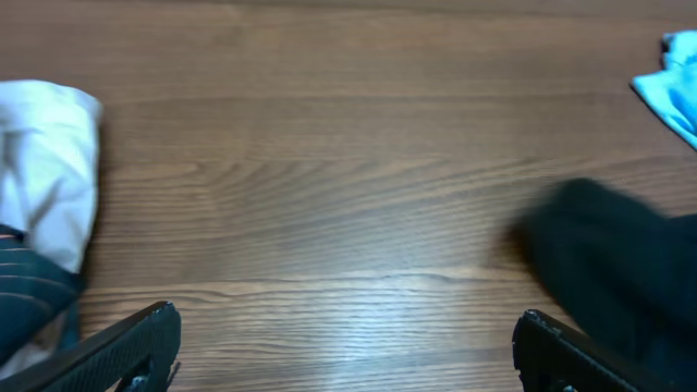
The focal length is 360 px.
Is the black garment at (613,254) to the right of the robot's fingers? True or false? true
Picture-wise, is the black garment at (613,254) up or down from the cloth at (49,112)? down
Are the robot's fingers to the left of the cloth at (49,112)? True or false? false
